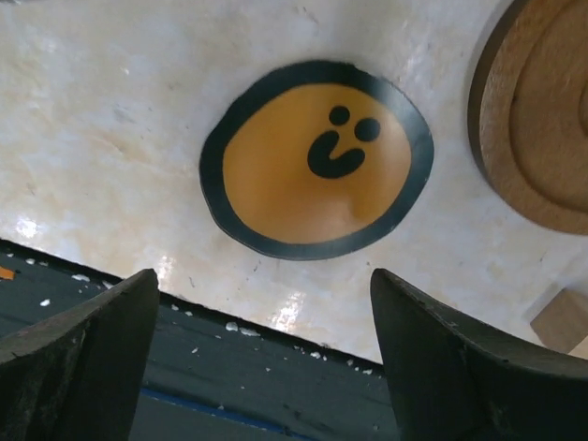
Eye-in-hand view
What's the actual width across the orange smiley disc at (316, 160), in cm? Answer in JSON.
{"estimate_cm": 8.3}

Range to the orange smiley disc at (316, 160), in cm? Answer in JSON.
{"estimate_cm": 16.1}

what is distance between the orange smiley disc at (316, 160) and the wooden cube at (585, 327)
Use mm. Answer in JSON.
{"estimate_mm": 135}

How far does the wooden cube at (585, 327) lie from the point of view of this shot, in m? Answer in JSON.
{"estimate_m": 0.171}

